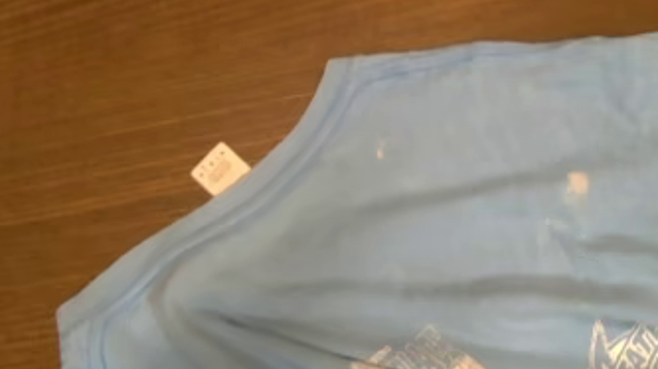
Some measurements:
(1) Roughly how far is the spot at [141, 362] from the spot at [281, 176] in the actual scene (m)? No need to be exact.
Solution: Best guess: 0.13 metres.
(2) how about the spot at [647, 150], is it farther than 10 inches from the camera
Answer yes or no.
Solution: Yes.
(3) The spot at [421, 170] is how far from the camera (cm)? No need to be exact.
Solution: Approximately 37 centimetres.
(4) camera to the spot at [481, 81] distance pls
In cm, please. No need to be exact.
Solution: Estimated at 39 centimetres.
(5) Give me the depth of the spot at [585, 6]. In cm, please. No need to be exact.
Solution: Estimated at 40 centimetres.
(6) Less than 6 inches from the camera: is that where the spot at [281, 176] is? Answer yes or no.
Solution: No.
